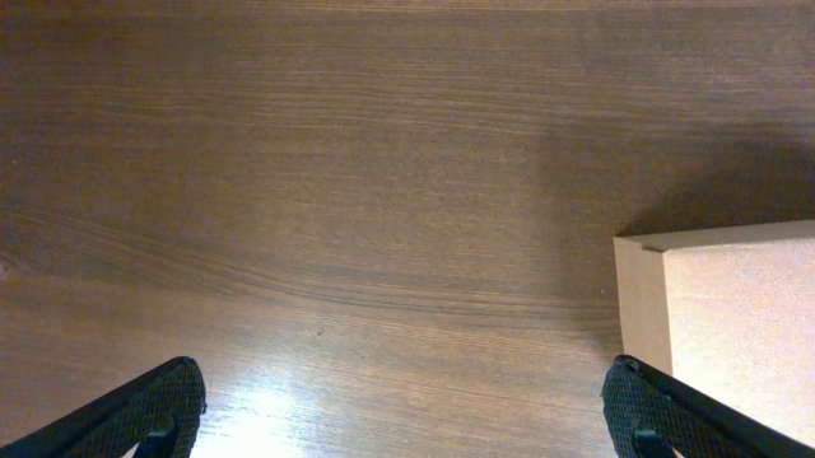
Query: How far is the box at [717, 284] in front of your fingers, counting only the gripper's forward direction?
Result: 12.8 cm.
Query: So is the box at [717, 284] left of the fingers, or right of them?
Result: For the box at [717, 284], it's right.
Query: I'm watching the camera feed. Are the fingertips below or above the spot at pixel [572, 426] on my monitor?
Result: The fingertips appear above the spot at pixel [572, 426] in the picture.
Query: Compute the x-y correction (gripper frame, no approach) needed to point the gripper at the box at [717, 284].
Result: Move 17.8 cm right and 6.0 cm down.
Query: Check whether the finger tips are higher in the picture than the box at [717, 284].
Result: No.
